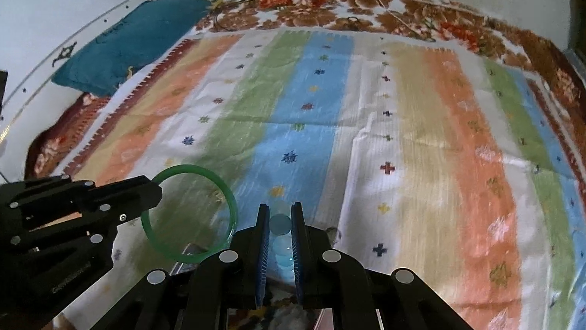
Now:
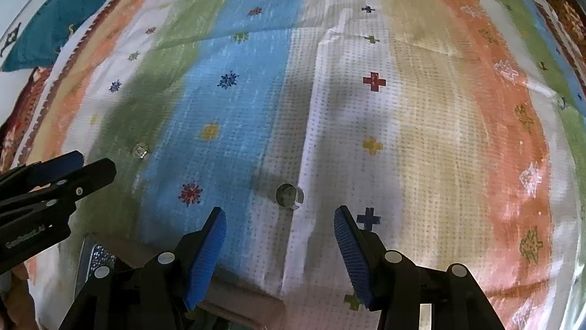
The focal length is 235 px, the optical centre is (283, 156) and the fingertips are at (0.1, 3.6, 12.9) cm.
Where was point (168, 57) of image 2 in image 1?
[238, 129]
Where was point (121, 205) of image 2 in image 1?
[198, 232]
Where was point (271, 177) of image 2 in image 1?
[320, 224]
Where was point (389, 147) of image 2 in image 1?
[394, 209]
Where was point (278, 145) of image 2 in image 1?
[325, 205]
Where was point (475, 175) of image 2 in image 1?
[451, 227]
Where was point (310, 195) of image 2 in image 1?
[344, 235]
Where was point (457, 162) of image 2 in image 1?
[439, 219]
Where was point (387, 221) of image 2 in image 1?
[391, 252]
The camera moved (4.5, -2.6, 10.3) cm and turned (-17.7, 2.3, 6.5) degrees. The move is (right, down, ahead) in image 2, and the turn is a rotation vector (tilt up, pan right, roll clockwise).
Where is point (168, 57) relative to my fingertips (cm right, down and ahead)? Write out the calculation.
Same point in image 1: (238, 129)
Lens distortion: too large to triangulate
Depth: about 25.8 cm
Right of the camera: about -14.9 cm
Down from the camera: about -12.8 cm
Offset = (right, down, depth) - fingertips = (-14.9, -12.8, 25.8) - (0.1, 3.6, 12.9) = (-15.0, -16.4, 12.9) cm
Would the fingertips close on that exact spot? no
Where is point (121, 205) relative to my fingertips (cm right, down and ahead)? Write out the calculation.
Same point in image 1: (198, 232)
Lens distortion: too large to triangulate
Depth: about 18.8 cm
Right of the camera: about -16.0 cm
Down from the camera: about 4.8 cm
Offset = (right, down, depth) - fingertips = (-16.0, 4.8, 18.8) - (0.1, 3.6, 12.9) = (-16.1, 1.2, 5.9) cm
Would the fingertips close on that exact spot? no
